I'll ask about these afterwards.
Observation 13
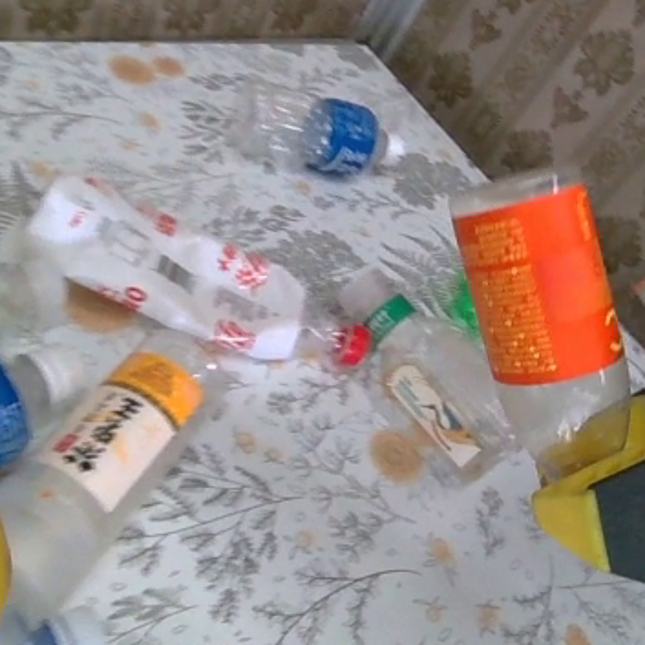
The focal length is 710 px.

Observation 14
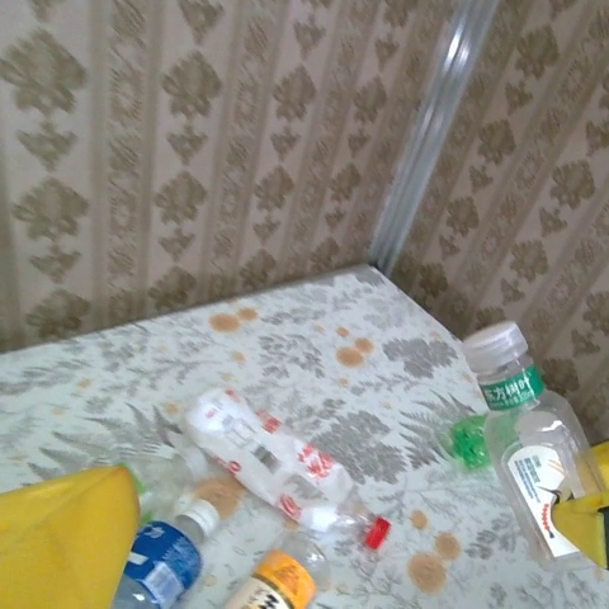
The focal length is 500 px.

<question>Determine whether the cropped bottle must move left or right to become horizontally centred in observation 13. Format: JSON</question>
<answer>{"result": "right"}</answer>
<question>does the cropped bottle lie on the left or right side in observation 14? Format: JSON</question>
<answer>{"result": "right"}</answer>
